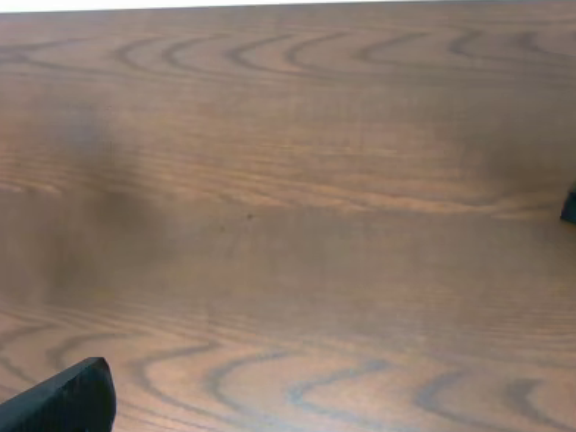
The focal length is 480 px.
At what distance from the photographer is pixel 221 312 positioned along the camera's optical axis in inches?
23.03

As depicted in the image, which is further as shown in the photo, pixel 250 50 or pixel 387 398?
pixel 250 50

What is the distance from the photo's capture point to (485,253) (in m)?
0.528

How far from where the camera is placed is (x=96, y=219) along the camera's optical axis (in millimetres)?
687

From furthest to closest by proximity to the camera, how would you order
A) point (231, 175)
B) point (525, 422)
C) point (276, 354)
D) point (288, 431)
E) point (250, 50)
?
1. point (250, 50)
2. point (231, 175)
3. point (276, 354)
4. point (288, 431)
5. point (525, 422)

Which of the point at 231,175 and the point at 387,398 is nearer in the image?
the point at 387,398

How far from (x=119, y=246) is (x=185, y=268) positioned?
104 millimetres

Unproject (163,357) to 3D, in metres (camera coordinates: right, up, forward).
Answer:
(-0.144, -0.167, 0.581)

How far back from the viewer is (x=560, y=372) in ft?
1.505

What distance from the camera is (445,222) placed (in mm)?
555

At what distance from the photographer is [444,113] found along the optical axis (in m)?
0.613

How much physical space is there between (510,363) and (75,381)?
490 millimetres

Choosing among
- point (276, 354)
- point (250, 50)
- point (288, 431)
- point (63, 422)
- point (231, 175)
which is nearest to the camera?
point (63, 422)

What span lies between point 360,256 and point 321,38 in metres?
0.352

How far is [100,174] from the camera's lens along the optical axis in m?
0.718

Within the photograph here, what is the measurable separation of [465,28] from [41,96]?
66.8 centimetres

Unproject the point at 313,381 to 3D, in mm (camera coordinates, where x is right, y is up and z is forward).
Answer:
(30, -182, 524)

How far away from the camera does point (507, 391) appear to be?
466mm

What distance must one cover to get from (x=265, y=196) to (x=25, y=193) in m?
0.365

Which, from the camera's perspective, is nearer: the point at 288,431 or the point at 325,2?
the point at 288,431

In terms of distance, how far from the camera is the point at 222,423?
53.3 centimetres

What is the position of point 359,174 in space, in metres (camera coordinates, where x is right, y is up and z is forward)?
(0.093, 0.054, 0.611)

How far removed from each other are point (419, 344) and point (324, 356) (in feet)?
0.351
